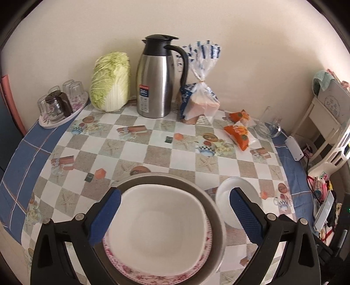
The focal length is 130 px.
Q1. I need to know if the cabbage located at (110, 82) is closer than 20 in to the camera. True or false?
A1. True.

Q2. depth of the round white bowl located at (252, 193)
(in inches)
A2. Approx. 10.2 in.

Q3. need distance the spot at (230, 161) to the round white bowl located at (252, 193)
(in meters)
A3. Approx. 0.128 m.

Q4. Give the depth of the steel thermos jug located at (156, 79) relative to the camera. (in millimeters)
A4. Approx. 354 mm.

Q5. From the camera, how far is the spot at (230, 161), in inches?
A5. Approx. 14.5 in.

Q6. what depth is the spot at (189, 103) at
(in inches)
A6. Approx. 15.0 in.

